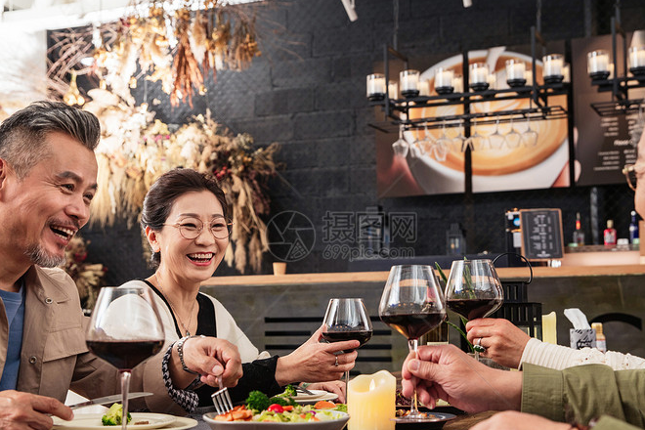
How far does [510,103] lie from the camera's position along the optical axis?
6006 millimetres

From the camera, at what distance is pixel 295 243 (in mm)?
6909

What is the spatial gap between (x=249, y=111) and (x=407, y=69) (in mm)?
2271

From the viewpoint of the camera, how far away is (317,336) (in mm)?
1834

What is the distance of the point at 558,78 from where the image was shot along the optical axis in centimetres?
502

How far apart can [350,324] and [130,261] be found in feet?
20.5

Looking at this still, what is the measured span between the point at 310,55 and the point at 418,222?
1782 millimetres

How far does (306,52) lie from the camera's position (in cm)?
703

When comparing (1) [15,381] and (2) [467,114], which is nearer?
(1) [15,381]

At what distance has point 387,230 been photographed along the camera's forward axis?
634cm

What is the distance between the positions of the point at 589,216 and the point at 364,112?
2.04m

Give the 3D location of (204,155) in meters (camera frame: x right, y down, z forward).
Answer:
(-0.95, -0.48, 6.43)

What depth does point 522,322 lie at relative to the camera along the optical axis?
212cm

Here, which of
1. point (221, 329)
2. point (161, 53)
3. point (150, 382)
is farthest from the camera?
point (161, 53)

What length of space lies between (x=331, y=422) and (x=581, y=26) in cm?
563

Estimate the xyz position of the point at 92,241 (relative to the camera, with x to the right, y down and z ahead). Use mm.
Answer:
(-2225, 261, 7691)

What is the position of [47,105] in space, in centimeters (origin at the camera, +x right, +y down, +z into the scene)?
(-68, -27, 199)

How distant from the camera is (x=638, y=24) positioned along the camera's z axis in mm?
6054

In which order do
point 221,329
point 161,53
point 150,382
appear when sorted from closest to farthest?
point 150,382
point 221,329
point 161,53

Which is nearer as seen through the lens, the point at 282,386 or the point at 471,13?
the point at 282,386

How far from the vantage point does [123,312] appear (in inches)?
47.1

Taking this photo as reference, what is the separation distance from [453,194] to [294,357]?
4.86m

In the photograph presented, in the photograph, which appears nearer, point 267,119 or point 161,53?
point 161,53
